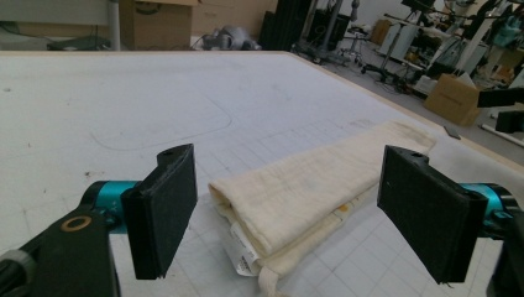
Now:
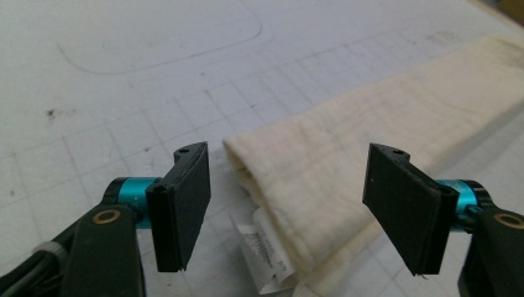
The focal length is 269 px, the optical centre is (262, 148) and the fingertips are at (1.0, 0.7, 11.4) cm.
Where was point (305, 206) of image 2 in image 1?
[265, 220]
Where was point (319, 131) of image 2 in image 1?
[272, 178]
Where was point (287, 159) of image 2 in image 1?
[251, 192]
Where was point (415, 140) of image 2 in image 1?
[339, 181]
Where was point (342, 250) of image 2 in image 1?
[293, 249]
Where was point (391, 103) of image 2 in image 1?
[322, 161]
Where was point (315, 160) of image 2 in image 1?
[271, 194]
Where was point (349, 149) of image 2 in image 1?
[294, 189]
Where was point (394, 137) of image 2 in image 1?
[325, 181]
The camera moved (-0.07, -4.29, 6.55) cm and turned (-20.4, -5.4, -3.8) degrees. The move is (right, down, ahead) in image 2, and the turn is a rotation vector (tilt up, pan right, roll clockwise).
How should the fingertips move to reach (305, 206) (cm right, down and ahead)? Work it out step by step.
Same point in image 1: (265, 220)
Lens distortion: small
With the camera's turn undone = (265, 220) rotated by (20.4, 5.4, 3.8) degrees = (289, 123)
Parallax in y = 123 − 206 = -83 px
Pixels from centre = 123 − 148 = -25 px
Depth = (focal length × move down − pixels from centre × move ahead) / parallax = (269 × (-4.29) − (-25) × 6.55) / (-83) = (-1154.01 − (-163.75)) / (-83) = -990.26 / (-83) = 11.9 cm
Right of the camera = (x − centre x) × depth / focal length = (305 − 262) × 11.9 / 269 = 1.9 cm
Down from the camera = (y − centre y) × depth / focal length = (206 − 148) × 11.9 / 269 = 2.6 cm
Offset = (right, down, depth) − fingertips = (1.9, 2.6, 11.9) − (1.0, 0.7, 11.4) = (0.9, 1.9, 0.5) cm
Would the fingertips close on that exact spot? no
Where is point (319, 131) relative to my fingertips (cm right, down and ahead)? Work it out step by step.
Same point in image 1: (272, 178)
Lens distortion: small
With the camera's turn undone = (272, 178) rotated by (20.4, 5.4, 3.8) degrees = (300, 82)
Parallax in y = 82 − 131 = -49 px
Pixels from centre = 82 − 148 = -66 px
Depth = (focal length × move down − pixels from centre × move ahead) / parallax = (269 × (-4.29) − (-66) × 6.55) / (-49) = (-1154.01 − (-432.3)) / (-49) = -721.71 / (-49) = 14.7 cm
Right of the camera = (x − centre x) × depth / focal length = (319 − 262) × 14.7 / 269 = 3.1 cm
Down from the camera = (y − centre y) × depth / focal length = (131 − 148) × 14.7 / 269 = -0.9 cm
Offset = (right, down, depth) − fingertips = (3.1, -0.9, 14.7) − (1.0, 0.7, 11.4) = (2.1, -1.6, 3.3) cm
Would the fingertips close on that exact spot? no
